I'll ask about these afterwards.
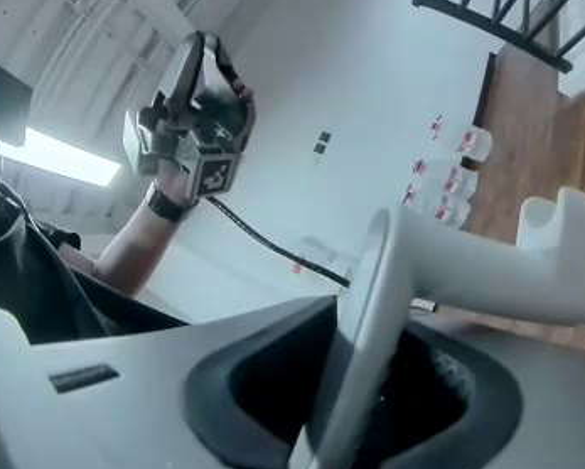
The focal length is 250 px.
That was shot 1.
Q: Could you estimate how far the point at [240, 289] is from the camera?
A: The depth is 244 centimetres.
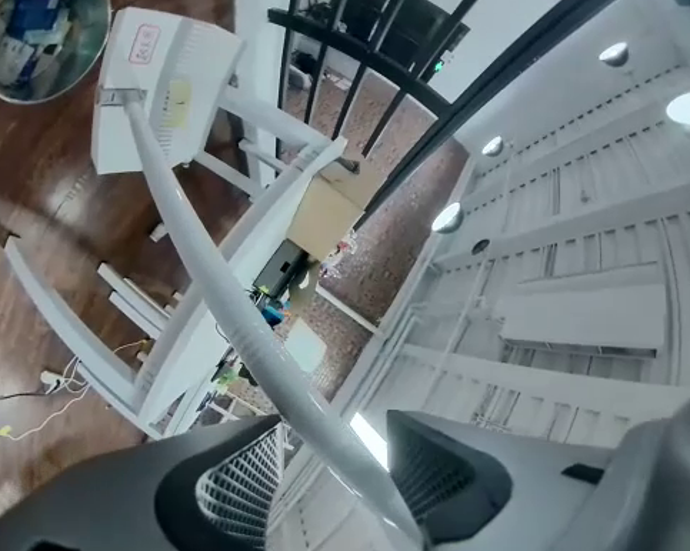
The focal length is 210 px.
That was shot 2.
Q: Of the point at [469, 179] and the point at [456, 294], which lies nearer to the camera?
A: The nearer one is the point at [456, 294].
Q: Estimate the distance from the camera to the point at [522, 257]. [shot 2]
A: The camera is 259 centimetres from the point at [522, 257].
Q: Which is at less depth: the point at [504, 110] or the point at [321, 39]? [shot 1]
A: The point at [504, 110].
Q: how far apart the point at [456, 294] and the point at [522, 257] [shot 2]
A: Roughly 122 centimetres in a straight line.
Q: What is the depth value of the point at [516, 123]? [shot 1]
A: Roughly 118 centimetres from the viewpoint.
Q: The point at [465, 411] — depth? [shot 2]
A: 189 centimetres from the camera.
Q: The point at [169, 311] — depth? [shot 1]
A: Depth: 257 centimetres.
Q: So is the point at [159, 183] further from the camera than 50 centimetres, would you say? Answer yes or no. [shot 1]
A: No.
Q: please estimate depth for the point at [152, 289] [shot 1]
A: Estimated at 264 centimetres.
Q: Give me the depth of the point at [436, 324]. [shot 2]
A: 334 centimetres or so.
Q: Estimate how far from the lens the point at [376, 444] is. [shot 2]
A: That's 183 centimetres.
